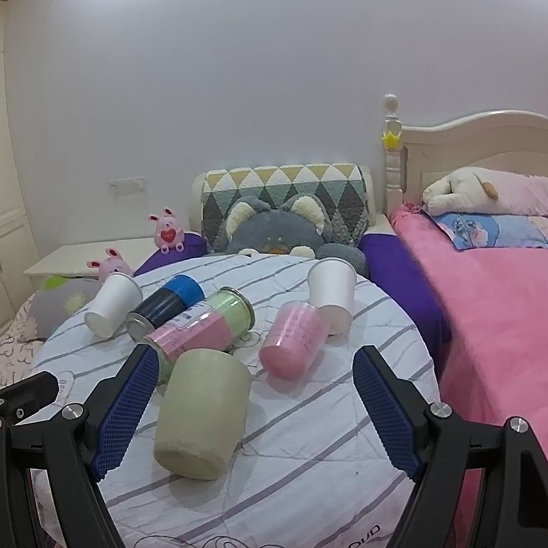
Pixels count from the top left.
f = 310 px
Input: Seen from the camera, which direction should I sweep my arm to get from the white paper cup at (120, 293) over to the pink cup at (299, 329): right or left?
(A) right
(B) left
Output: (A)
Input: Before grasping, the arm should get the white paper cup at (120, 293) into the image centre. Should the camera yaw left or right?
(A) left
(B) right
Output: (A)
